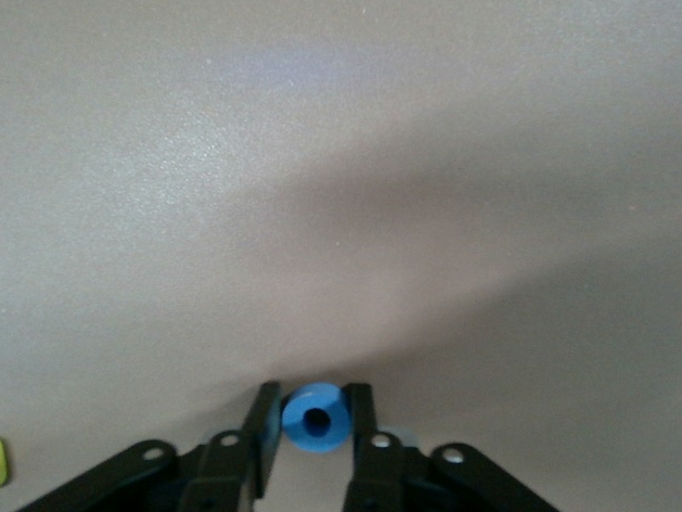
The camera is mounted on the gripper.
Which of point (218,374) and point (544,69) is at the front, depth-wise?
point (544,69)
